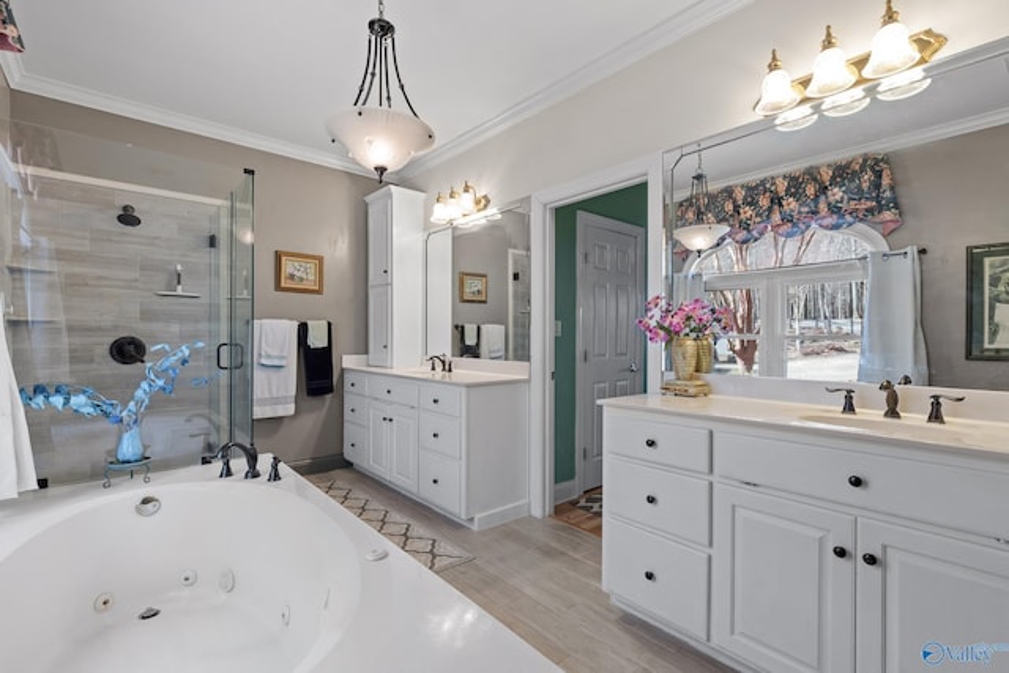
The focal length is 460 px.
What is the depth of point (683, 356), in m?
2.084
